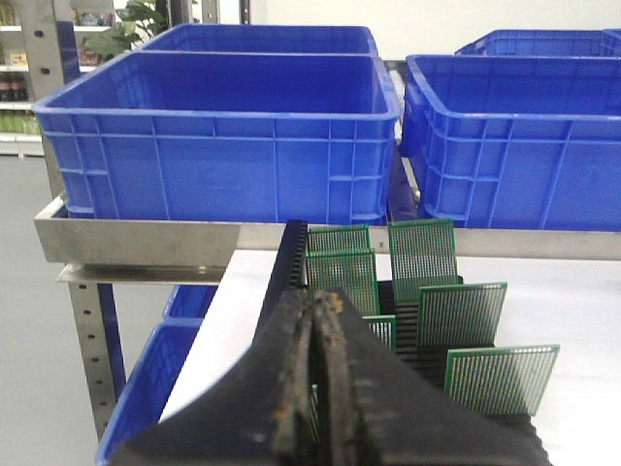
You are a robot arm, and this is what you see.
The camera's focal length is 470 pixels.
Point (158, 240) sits 61.6cm from the camera.
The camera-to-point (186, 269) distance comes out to 64.4cm.
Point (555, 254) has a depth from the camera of 59.8cm.
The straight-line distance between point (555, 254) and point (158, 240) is 50.2cm.
